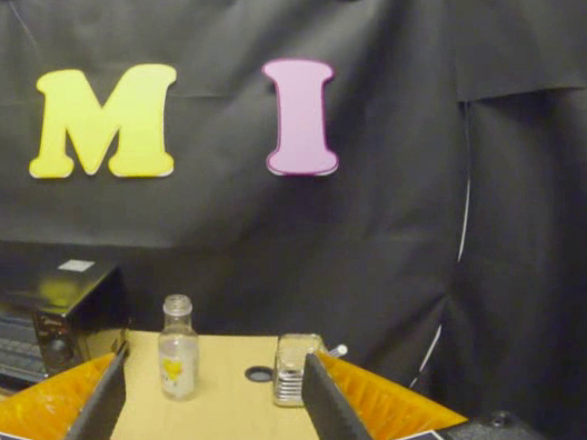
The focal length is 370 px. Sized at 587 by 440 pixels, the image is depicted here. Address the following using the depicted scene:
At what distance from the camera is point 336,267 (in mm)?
833

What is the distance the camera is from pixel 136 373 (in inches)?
21.05

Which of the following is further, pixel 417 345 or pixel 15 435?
pixel 417 345

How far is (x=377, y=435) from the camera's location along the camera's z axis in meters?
0.088

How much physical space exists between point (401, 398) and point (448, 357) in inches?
32.41

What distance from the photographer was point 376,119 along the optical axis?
81.6 centimetres

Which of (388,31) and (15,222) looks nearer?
(15,222)

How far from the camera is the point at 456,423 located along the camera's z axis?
0.083 m

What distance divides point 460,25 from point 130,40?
2.819 feet

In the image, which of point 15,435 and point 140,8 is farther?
point 140,8

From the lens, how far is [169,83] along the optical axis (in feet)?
2.397

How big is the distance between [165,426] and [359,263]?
58.1 centimetres

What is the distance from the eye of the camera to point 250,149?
2.538ft

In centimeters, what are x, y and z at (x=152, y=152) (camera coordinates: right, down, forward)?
(-30.9, -17.4, 74.3)

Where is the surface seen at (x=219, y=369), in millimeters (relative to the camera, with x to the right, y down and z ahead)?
(-122, 311, 591)

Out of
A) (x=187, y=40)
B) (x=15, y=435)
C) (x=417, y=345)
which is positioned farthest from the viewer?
(x=417, y=345)

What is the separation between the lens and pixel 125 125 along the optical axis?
72.2cm

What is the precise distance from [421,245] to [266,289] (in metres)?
0.397

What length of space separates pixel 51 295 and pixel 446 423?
503mm

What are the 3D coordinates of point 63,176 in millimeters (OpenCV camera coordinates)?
(-527, -120, 701)

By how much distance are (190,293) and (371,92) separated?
27.39 inches

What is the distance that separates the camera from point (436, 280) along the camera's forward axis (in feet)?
2.783

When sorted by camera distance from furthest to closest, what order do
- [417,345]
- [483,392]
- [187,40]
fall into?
[417,345] > [187,40] > [483,392]
